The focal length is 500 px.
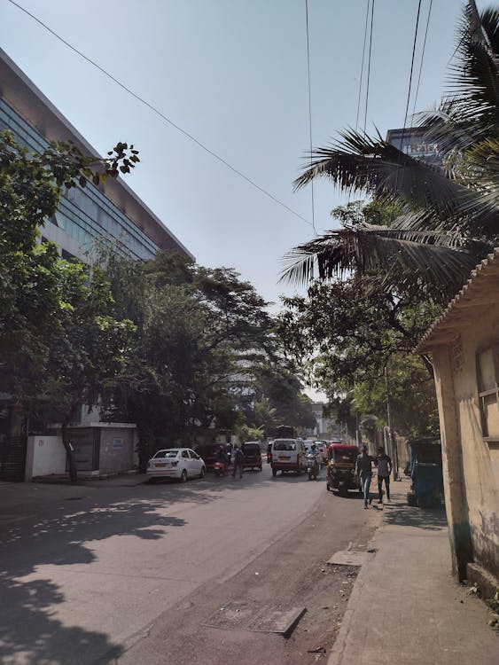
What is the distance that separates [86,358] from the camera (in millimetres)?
17109

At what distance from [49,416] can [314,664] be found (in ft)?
100

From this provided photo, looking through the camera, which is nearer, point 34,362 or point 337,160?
point 337,160

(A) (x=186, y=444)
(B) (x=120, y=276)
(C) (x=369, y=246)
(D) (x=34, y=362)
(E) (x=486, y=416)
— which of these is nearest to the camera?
(E) (x=486, y=416)

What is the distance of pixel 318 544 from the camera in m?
9.76

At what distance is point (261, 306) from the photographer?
35.8 m

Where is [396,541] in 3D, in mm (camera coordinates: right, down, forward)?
(2778, 3941, 9531)

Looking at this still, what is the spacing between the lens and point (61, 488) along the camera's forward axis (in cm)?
1998

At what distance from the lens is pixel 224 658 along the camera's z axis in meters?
4.47

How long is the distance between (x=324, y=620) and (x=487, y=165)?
623 cm

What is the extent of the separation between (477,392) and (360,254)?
112 inches

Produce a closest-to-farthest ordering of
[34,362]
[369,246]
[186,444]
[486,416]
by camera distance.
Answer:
1. [486,416]
2. [369,246]
3. [34,362]
4. [186,444]

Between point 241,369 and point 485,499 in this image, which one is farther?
point 241,369

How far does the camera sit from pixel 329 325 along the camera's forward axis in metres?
14.0

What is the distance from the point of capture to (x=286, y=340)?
48.3ft

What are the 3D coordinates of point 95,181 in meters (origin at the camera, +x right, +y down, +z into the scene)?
(-2.26, -2.22, 7.41)

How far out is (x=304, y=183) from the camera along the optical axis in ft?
29.1

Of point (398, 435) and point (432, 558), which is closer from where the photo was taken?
point (432, 558)

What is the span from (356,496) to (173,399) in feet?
44.9

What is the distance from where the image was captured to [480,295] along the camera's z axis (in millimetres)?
4867

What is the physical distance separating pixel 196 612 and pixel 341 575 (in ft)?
9.00

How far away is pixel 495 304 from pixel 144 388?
23.4 m

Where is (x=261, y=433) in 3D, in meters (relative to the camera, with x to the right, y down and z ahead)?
(1.85, 15.02, 75.38)
